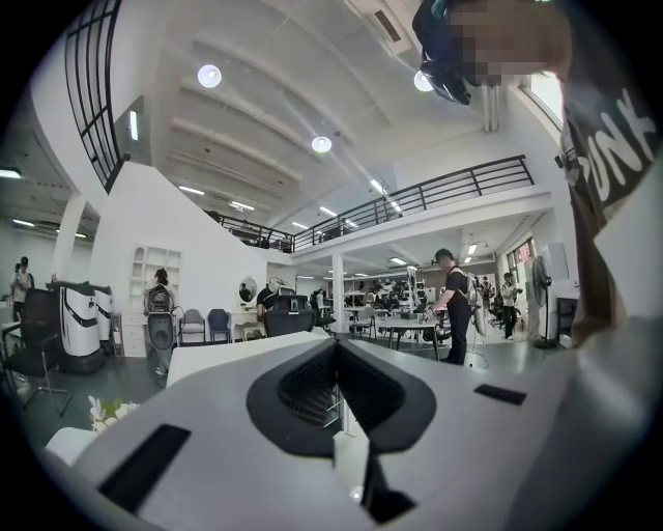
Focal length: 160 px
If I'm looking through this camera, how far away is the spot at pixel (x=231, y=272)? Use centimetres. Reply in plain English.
The distance from the camera to the spot at pixel (x=231, y=272) is 308.3 cm.
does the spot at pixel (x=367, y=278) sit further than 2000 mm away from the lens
yep
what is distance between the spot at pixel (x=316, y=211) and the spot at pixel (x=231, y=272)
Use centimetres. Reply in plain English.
The segment joining the spot at pixel (x=316, y=211) and the spot at pixel (x=231, y=272) has a length of 393.0 cm.
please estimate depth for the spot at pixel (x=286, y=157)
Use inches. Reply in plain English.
The spot at pixel (x=286, y=157) is at a depth of 158.5 in.
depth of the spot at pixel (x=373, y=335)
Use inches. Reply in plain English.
The spot at pixel (x=373, y=335) is at a depth of 145.2 in.
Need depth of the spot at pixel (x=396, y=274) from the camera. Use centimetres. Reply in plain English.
From the viewpoint of this photo, the spot at pixel (x=396, y=274) is 364.8 cm away.
